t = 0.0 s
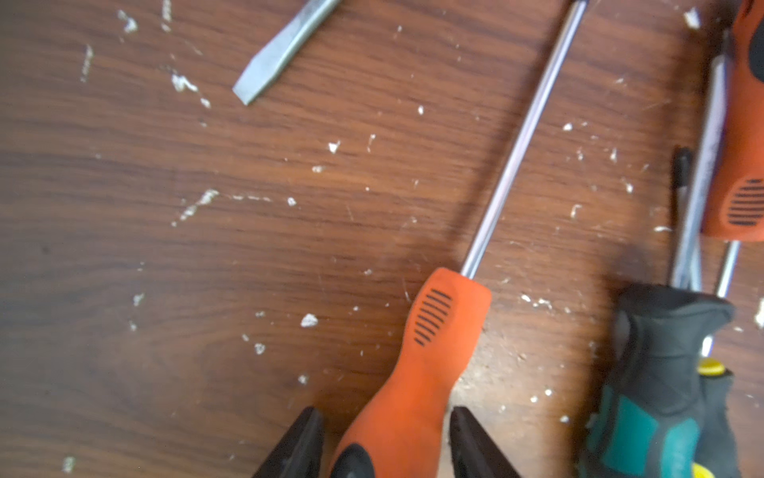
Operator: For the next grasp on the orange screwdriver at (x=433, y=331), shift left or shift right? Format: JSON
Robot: {"answer": "right"}
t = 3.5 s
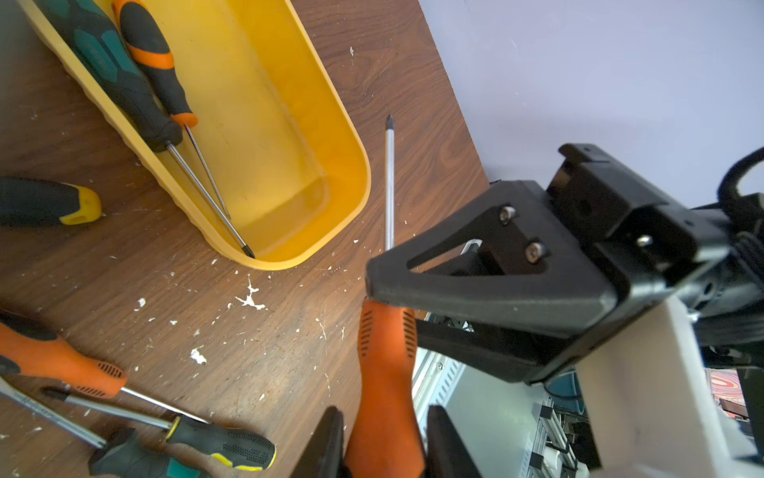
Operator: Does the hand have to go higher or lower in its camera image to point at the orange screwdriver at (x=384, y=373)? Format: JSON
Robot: {"answer": "up"}
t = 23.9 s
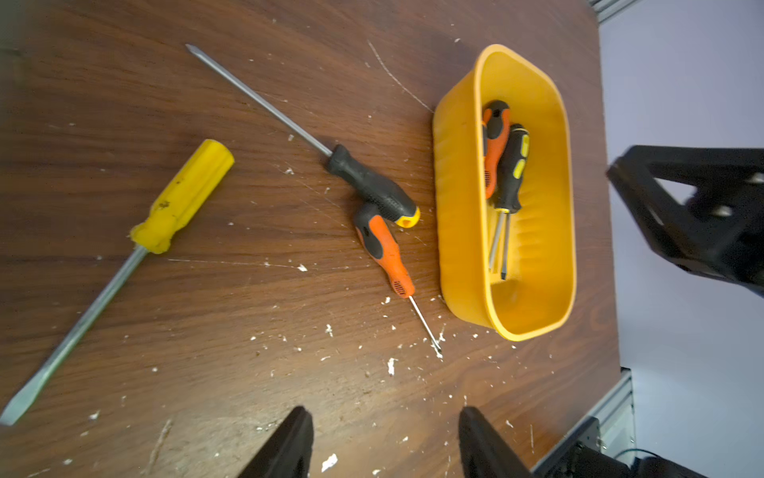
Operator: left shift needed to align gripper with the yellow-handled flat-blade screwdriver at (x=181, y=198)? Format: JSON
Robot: {"answer": true}
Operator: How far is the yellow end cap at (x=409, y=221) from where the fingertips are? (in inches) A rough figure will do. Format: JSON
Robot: {"answer_in": 6}
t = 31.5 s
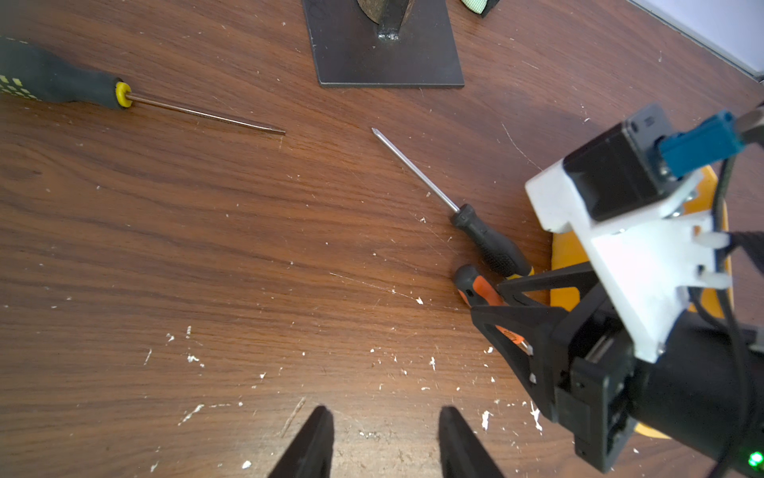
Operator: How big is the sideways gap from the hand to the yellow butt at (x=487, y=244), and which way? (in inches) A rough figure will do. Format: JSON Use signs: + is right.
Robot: {"right_in": 4}
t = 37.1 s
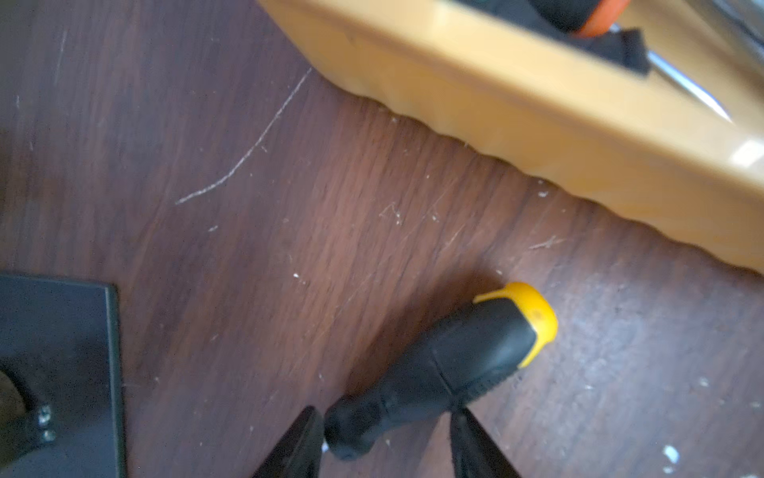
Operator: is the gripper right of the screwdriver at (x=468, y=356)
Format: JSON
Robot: {"answer": false}
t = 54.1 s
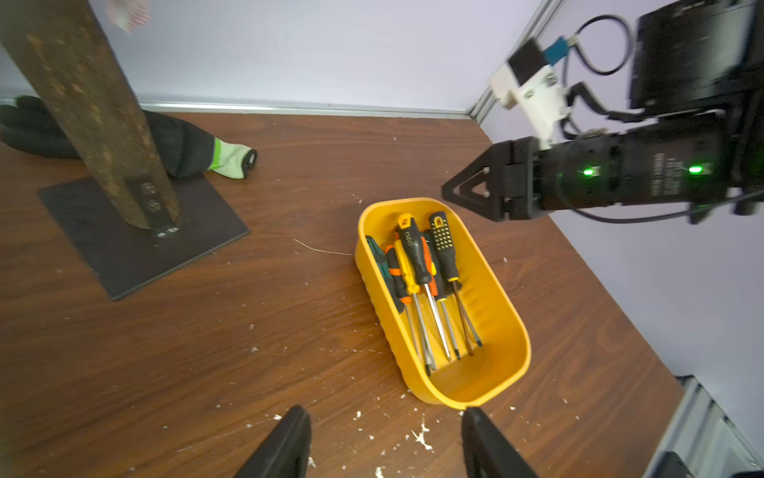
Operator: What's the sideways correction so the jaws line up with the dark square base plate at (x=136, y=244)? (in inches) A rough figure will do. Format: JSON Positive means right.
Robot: {"right_in": -10}
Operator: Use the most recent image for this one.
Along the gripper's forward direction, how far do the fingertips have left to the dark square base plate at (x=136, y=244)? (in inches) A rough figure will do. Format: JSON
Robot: {"answer_in": 8}
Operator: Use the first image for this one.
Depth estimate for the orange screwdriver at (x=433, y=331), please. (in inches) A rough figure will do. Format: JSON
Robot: {"answer_in": 3}
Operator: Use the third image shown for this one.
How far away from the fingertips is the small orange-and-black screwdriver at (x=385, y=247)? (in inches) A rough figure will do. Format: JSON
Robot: {"answer_in": 5}
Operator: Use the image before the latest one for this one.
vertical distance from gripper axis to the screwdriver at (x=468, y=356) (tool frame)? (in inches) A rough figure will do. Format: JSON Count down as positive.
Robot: {"down_in": -1}
